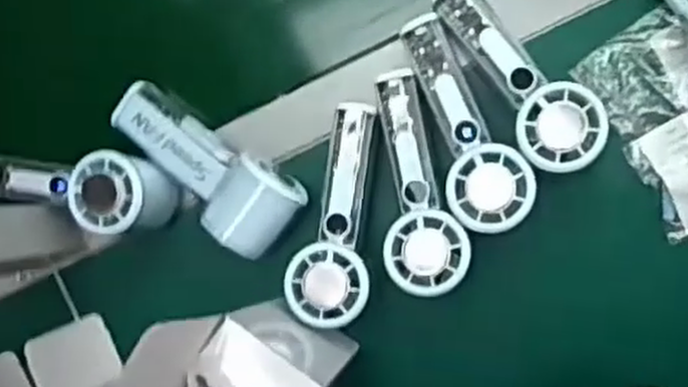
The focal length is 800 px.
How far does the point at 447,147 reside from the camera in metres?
0.544

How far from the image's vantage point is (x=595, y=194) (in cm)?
57.4

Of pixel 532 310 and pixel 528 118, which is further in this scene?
pixel 532 310

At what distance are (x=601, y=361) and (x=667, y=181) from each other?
0.485ft

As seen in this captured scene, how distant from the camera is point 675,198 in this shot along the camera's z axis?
0.543m

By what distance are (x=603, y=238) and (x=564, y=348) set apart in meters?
0.091

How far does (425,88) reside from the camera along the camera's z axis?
55.1 cm

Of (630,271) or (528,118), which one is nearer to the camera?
(528,118)

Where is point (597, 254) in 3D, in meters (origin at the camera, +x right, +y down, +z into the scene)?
(0.189, 0.045, 0.582)

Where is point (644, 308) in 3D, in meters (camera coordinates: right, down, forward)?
(0.225, 0.085, 0.578)

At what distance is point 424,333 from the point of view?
597mm

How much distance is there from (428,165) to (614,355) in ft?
0.687

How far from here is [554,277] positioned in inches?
23.26

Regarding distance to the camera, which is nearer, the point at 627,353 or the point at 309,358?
the point at 309,358

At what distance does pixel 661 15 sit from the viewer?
1.796ft

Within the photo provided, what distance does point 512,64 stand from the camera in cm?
53.0

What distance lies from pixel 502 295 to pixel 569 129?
0.487 feet

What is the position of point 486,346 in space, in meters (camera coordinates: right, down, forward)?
(0.110, 0.118, 0.602)

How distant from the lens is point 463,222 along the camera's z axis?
0.524m

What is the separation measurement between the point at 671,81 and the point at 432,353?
261 millimetres

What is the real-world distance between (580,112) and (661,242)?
131mm
